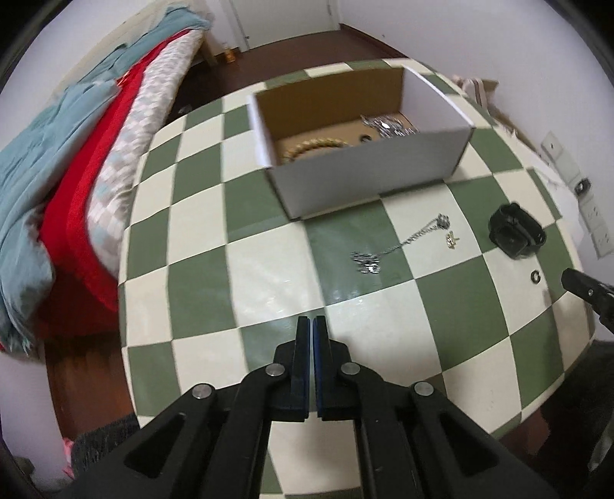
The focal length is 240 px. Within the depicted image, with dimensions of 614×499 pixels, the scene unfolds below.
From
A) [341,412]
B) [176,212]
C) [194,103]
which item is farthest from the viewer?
[194,103]

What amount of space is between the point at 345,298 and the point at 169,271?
18.0 cm

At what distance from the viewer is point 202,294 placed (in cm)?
20.2

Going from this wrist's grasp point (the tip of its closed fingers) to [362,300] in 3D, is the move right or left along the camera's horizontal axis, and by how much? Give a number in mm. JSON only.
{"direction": "right", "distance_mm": 42}

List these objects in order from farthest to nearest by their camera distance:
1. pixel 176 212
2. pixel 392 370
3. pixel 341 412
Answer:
pixel 176 212
pixel 392 370
pixel 341 412

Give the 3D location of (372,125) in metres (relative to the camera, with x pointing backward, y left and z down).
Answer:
(-0.237, -0.075, -0.159)

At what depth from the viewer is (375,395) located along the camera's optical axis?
0.06 metres

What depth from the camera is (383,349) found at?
16.4 cm

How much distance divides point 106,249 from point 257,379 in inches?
14.54

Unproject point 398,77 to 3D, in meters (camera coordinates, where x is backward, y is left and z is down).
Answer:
(-0.194, -0.102, -0.209)

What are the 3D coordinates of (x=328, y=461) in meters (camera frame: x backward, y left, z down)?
(-0.136, -0.016, 0.160)

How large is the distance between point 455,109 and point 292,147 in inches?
6.97

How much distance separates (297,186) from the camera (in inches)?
6.75

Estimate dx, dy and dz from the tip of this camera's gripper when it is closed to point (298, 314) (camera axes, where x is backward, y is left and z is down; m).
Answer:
(-0.053, 0.008, 0.008)

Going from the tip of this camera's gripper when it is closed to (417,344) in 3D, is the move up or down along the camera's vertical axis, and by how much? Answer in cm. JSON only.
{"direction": "down", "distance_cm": 3.0}

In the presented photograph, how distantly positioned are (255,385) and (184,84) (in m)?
2.25

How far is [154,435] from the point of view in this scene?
42 mm

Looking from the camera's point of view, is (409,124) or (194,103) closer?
(409,124)

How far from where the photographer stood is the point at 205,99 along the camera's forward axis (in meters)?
1.15

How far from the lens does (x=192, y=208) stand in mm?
240

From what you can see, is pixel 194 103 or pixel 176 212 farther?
pixel 194 103

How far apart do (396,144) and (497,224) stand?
0.394 feet

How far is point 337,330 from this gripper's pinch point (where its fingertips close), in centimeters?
5.3

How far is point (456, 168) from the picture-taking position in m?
0.19

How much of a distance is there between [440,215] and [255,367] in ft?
0.68

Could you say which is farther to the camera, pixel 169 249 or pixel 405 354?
pixel 169 249

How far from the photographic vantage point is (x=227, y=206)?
0.759 feet
